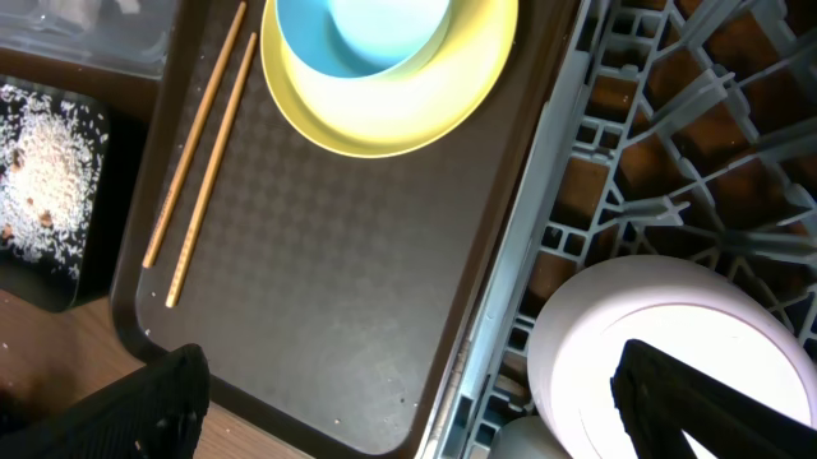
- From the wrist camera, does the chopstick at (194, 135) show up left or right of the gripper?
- left
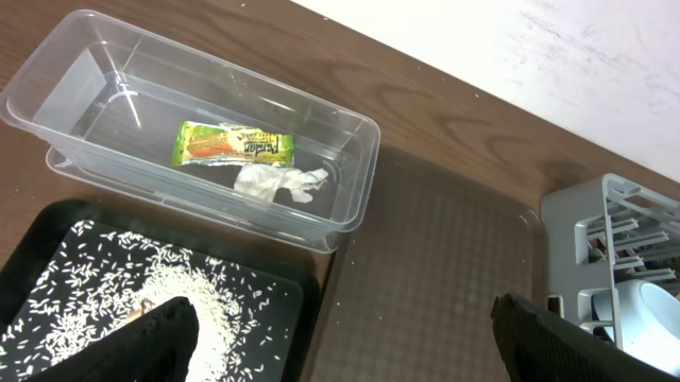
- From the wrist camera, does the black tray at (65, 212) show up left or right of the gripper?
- left
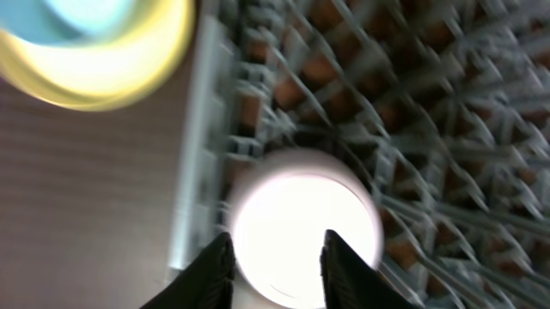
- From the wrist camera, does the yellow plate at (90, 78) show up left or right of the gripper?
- left
